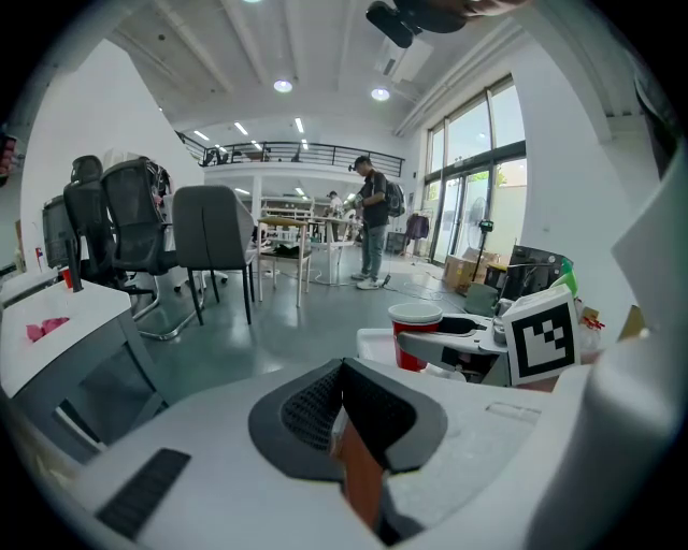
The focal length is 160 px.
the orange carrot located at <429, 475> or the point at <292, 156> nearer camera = No orange carrot in view.
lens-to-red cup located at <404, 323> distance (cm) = 20
